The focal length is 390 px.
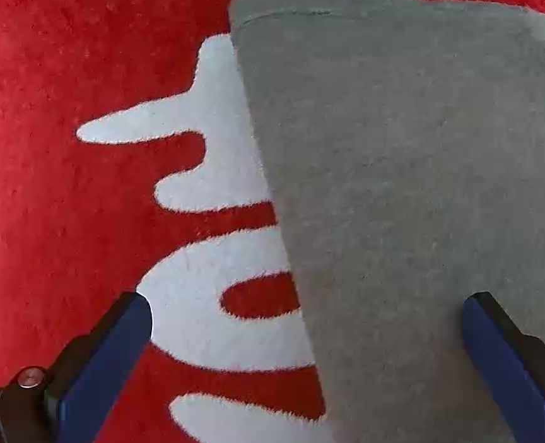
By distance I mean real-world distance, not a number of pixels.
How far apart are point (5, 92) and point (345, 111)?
23.2 cm

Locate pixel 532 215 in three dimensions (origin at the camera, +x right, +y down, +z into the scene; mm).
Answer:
(112, 0, 143)

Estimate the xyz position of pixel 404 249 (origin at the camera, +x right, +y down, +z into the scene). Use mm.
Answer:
(50, 11, 144)

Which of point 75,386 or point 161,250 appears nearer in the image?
point 75,386

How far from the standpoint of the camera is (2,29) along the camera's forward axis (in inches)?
6.65

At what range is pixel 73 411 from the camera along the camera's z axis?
70mm

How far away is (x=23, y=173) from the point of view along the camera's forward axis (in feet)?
0.70

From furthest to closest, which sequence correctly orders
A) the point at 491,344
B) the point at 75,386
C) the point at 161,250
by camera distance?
the point at 161,250, the point at 491,344, the point at 75,386

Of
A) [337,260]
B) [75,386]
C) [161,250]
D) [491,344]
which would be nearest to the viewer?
[75,386]

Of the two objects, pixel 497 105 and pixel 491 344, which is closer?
pixel 491 344

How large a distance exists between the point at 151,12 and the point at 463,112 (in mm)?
176

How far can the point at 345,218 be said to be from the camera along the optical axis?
0.482ft

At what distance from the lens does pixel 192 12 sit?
20.0cm

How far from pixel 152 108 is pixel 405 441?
207 millimetres

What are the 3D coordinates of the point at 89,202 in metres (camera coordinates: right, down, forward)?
(-0.103, -0.008, 0.202)

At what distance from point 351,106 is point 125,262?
0.13m

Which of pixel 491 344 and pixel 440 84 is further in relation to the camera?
pixel 440 84

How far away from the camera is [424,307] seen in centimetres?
13.7

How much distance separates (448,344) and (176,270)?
12.6cm

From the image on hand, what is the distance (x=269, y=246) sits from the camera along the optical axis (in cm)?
18.3

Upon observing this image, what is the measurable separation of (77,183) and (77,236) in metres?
0.03

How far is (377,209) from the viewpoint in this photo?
0.15 meters

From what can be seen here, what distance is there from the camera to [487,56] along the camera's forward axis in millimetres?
157
